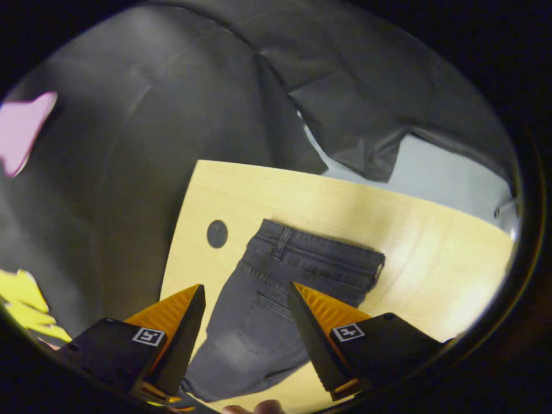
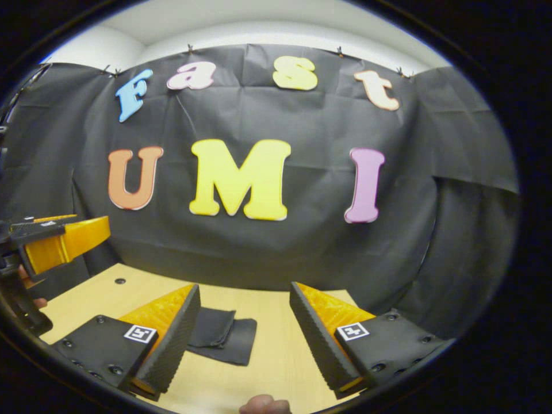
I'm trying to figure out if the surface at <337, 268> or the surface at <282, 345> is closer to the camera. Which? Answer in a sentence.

The surface at <282, 345> is nearer.

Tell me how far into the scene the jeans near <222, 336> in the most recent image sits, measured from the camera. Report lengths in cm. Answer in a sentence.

It's about 39.3 cm away.

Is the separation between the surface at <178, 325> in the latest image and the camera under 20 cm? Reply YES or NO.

YES

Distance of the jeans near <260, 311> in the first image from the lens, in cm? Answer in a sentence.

Its depth is about 22.9 cm.

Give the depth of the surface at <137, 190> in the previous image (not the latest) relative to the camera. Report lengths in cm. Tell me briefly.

About 29.0 cm from the camera.

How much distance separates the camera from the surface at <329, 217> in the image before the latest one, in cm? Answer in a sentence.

Its depth is about 22.6 cm.

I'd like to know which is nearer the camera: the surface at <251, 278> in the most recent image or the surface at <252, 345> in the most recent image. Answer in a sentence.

The closer one is the surface at <252, 345> in the most recent image.

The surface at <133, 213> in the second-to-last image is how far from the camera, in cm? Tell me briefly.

Roughly 29.1 cm from the viewpoint.

